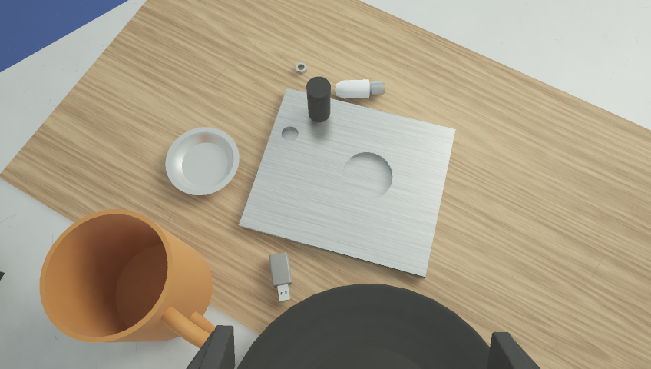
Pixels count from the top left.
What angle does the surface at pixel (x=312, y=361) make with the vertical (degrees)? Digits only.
69

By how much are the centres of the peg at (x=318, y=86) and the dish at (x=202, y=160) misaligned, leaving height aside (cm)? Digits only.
10.8

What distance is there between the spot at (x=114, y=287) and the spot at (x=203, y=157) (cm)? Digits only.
12.5

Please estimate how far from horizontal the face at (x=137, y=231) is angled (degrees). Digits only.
90

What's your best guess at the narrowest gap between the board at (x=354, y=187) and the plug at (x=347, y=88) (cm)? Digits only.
0.4

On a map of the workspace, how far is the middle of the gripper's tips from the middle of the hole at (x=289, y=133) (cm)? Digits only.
17.6

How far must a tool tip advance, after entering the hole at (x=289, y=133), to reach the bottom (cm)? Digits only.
0.6

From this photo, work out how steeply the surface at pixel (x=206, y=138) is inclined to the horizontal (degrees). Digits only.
45

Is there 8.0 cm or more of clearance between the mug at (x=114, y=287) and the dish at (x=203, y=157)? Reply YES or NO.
NO

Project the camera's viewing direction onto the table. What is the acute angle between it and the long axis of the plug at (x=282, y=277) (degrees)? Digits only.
10

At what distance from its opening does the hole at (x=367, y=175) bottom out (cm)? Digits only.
0.6

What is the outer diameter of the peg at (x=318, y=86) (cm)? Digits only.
1.9

